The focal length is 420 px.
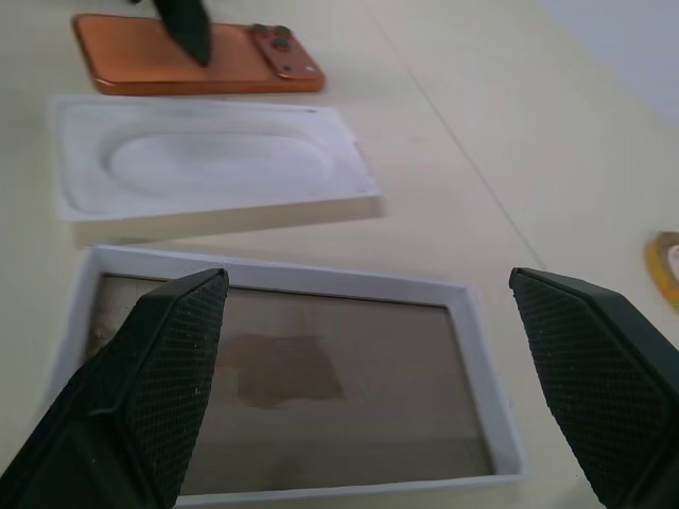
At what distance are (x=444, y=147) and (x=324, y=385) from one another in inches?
9.17

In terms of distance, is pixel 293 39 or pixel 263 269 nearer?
pixel 263 269

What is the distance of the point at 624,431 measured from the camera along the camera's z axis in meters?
0.064

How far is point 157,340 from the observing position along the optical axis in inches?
2.59

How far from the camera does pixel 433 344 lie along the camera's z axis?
0.217m

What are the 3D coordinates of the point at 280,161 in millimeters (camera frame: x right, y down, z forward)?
(-34, -59, 269)

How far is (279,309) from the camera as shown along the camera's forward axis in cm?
20.3

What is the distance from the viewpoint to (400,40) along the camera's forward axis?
446 millimetres

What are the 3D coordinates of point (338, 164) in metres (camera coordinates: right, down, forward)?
(0.003, -0.061, 0.284)

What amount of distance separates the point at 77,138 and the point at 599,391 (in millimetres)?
260

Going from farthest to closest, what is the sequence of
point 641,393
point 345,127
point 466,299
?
point 345,127
point 466,299
point 641,393

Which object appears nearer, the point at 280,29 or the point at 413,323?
the point at 413,323

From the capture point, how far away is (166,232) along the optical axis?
0.209 metres

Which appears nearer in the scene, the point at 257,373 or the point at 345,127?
the point at 257,373

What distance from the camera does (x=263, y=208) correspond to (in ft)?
0.787

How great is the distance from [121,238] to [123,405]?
0.163 m

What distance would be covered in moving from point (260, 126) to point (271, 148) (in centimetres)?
2.3

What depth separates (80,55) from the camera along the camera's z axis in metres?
0.275

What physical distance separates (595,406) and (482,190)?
27.0 cm

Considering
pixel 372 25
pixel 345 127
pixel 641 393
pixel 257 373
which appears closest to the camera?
pixel 641 393

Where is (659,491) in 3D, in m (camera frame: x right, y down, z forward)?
(0.048, 0.035, 0.061)

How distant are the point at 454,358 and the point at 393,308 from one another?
4.1 centimetres

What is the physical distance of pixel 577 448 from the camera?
0.076 meters
